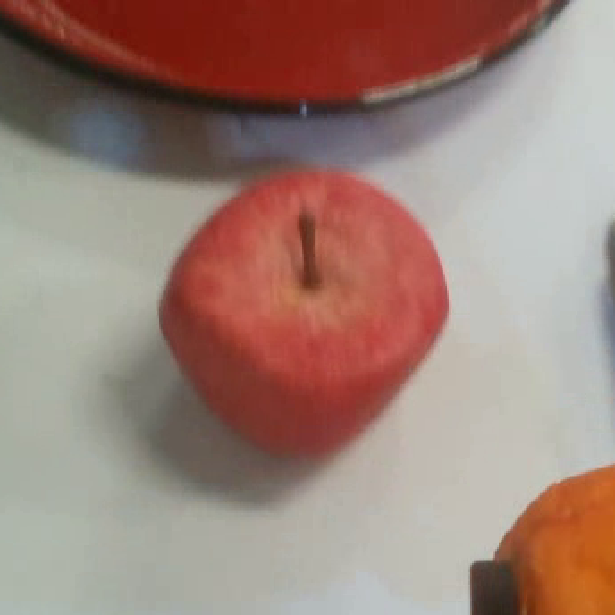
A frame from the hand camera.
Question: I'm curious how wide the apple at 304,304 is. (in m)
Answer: 0.06 m

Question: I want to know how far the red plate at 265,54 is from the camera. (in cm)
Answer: 35 cm

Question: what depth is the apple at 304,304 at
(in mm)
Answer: 262 mm

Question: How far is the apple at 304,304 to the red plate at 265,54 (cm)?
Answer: 12 cm

